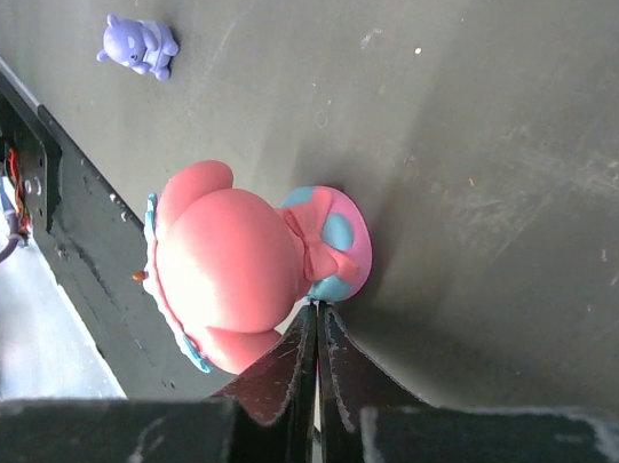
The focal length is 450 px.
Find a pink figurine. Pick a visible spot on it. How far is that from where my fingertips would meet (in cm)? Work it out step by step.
Where the fingertips would meet: pixel (319, 313), depth ≈ 14.9 cm
Pink figurine: pixel (232, 260), depth ≈ 10.3 cm
Forward = object depth - fingertip depth = 10.3 - 14.9 = -4.6 cm
Right of the fingertips ≈ -1.9 cm
Down from the fingertips ≈ -1.9 cm
Total distance = √(forward² + right² + down²) = √((-4.6)² + (-1.9)² + (-1.9)²) = 5.3 cm
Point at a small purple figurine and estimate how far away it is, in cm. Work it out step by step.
Location: (143, 46)
Edge pixels: (132, 69), (146, 21)
Size in pixels = √((146 - 132)² + (69 - 21)²) = 50 px
Actual size ≈ 2.0 cm
Distance = focal length · actual size / size in pixels = 450 · 2.0 / 50 = 18.0 cm
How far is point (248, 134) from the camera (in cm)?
16.3
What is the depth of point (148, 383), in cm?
25.9
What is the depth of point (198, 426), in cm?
3.2
